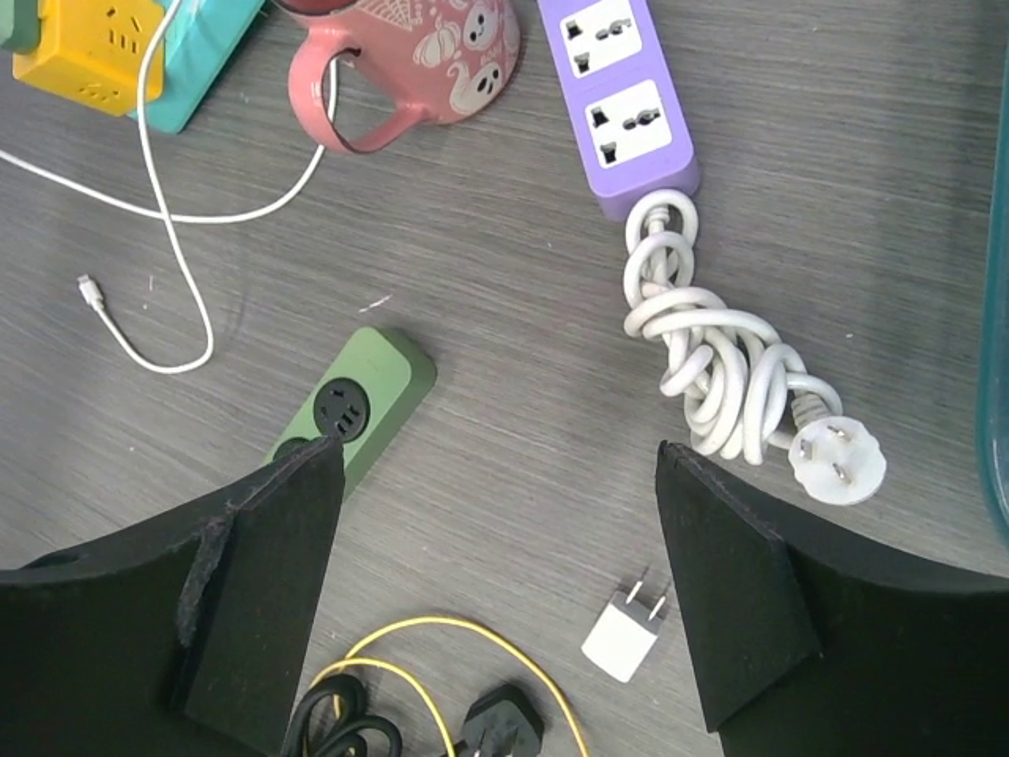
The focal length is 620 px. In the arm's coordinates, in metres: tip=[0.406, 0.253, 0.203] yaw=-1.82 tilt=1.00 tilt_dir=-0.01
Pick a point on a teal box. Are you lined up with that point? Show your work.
Teal box: at (208, 30)
Going straight down, the gripper lands at: (624, 442)
Gap right in the image ≈ -0.247 m
Gap up in the image ≈ 0.251 m
Image right, in the arm's axes = (cos(yaw), sin(yaw)) = (cos(-1.82), sin(-1.82)) = (-0.247, -0.969)
Image up, in the arm's axes = (-sin(yaw), cos(yaw)) = (0.969, -0.247)
Move = gap right · image right + gap up · image up = -0.247 · (-0.247, -0.969) + 0.251 · (0.969, -0.247) = (0.304, 0.177) m
Goal = tip + move = (0.406, 0.253) + (0.304, 0.177) = (0.710, 0.430) m
Distance to move = √(0.304² + 0.177²) = 0.352 m
Lined up (within 0.02 m)? 0.352 ≥ 0.02, so no
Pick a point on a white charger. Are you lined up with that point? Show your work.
White charger: at (621, 639)
Going straight down, the gripper lands at: (624, 442)
Gap right in the image ≈ 0.002 m
Gap up in the image ≈ -0.093 m
Image right, in the arm's axes = (cos(yaw), sin(yaw)) = (cos(-1.82), sin(-1.82)) = (-0.247, -0.969)
Image up, in the arm's axes = (-sin(yaw), cos(yaw)) = (0.969, -0.247)
Move = gap right · image right + gap up · image up = 0.002 · (-0.247, -0.969) + (-0.093) · (0.969, -0.247) = (-0.091, 0.021) m
Goal = tip + move = (0.406, 0.253) + (-0.091, 0.021) = (0.315, 0.274) m
Distance to move = √((-0.091)² + 0.021²) = 0.093 m
Lined up (within 0.02 m)? 0.093 ≥ 0.02, so no
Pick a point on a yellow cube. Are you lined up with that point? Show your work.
Yellow cube: at (85, 59)
Going straight down, the gripper lands at: (624, 442)
Gap right in the image ≈ -0.287 m
Gap up in the image ≈ 0.213 m
Image right, in the arm's axes = (cos(yaw), sin(yaw)) = (cos(-1.82), sin(-1.82)) = (-0.247, -0.969)
Image up, in the arm's axes = (-sin(yaw), cos(yaw)) = (0.969, -0.247)
Move = gap right · image right + gap up · image up = -0.287 · (-0.247, -0.969) + 0.213 · (0.969, -0.247) = (0.277, 0.225) m
Goal = tip + move = (0.406, 0.253) + (0.277, 0.225) = (0.683, 0.478) m
Distance to move = √(0.277² + 0.225²) = 0.357 m
Lined up (within 0.02 m)? 0.357 ≥ 0.02, so no
